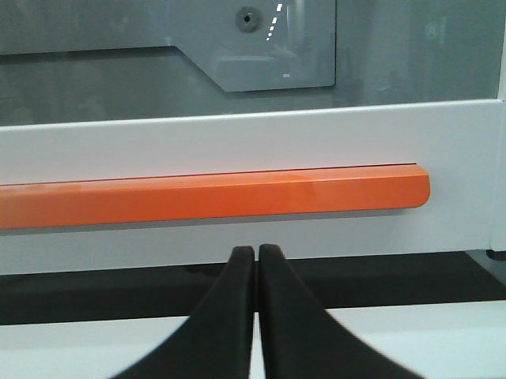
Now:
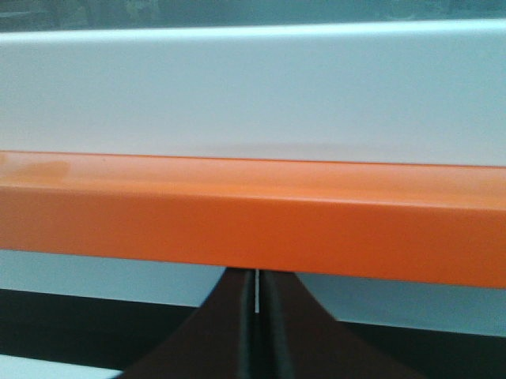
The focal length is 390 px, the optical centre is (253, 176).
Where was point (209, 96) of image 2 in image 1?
[147, 144]
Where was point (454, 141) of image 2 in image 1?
[251, 157]
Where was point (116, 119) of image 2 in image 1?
[102, 158]
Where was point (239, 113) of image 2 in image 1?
[161, 151]
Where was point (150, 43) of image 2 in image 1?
[120, 123]
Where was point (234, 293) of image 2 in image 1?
on the gripper
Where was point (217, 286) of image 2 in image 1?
on the gripper
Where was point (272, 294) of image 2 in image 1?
on the gripper
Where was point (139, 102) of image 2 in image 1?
[114, 149]
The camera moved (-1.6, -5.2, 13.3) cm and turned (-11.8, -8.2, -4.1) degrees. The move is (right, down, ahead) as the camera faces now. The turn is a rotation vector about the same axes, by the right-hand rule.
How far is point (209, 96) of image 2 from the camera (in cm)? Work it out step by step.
In image 1: (147, 144)
Lens distortion: small
With the camera's turn undone = (147, 144) rotated by (11.8, 8.2, 4.1) degrees = (208, 57)
Disparity in y = 57 - 96 = -39 px
Pixels from centre = 57 - 176 = -119 px
Depth = (focal length * move down - pixels from centre * move ahead) / disparity = (390 * (-5.2) - (-119) * 13.3) / (-39) = (-2028 - (-1582.7)) / (-39) = -445.3 / (-39) = 11.4 cm
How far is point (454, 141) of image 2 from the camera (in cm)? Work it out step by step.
In image 1: (251, 157)
Lens distortion: small
With the camera's turn undone = (251, 157) rotated by (11.8, 8.2, 4.1) degrees = (313, 76)
Disparity in x = 313 - 454 = -141 px
Pixels from centre = 313 - 253 = 60 px
Depth = (focal length * move right - pixels from centre * move ahead) / disparity = (390 * (-1.6) - 60 * 13.3) / (-141) = (-624 - 798) / (-141) = -1422 / (-141) = 10.1 cm
